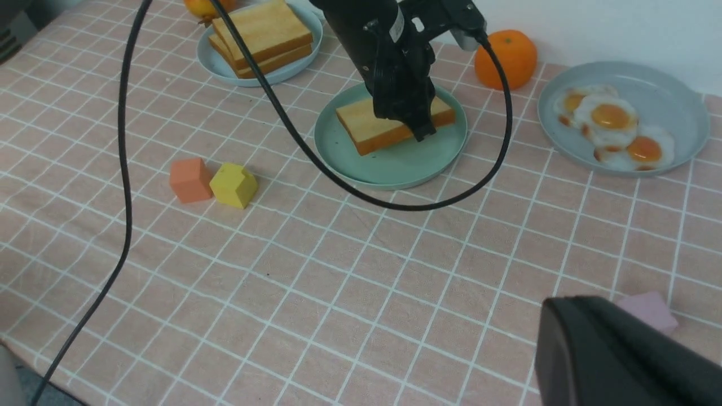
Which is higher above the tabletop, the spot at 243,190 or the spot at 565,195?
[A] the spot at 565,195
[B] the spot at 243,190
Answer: B
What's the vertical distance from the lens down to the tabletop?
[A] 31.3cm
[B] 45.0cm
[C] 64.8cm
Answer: B
